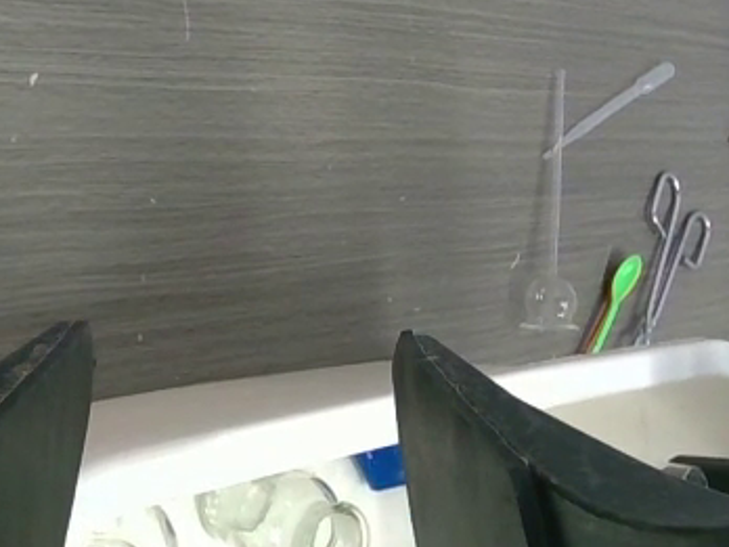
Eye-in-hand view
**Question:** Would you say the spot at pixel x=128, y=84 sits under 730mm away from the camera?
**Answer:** Yes

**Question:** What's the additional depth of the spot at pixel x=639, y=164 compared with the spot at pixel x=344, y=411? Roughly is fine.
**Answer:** 399mm

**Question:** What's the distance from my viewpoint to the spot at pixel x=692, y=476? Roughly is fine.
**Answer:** 334mm

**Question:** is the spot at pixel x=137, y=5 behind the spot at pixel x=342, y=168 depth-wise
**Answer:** No

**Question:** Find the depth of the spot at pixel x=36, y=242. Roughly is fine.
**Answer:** 337mm

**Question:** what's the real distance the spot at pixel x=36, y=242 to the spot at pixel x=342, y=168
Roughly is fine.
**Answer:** 172mm

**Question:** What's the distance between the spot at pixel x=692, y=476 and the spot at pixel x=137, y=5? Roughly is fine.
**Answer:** 306mm

